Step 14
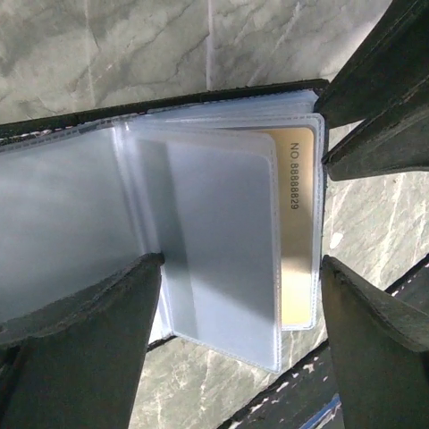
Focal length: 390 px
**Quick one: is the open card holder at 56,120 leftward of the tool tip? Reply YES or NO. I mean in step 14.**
YES

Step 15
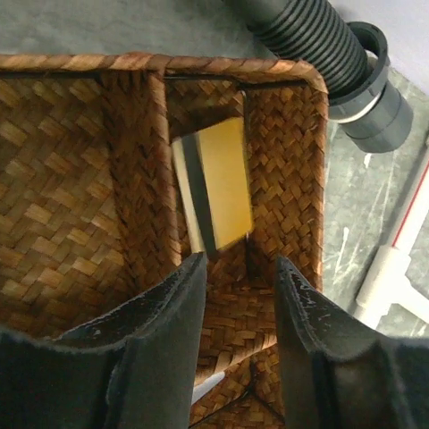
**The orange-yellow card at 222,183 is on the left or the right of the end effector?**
left

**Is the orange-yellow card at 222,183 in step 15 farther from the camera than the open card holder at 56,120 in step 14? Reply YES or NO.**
YES

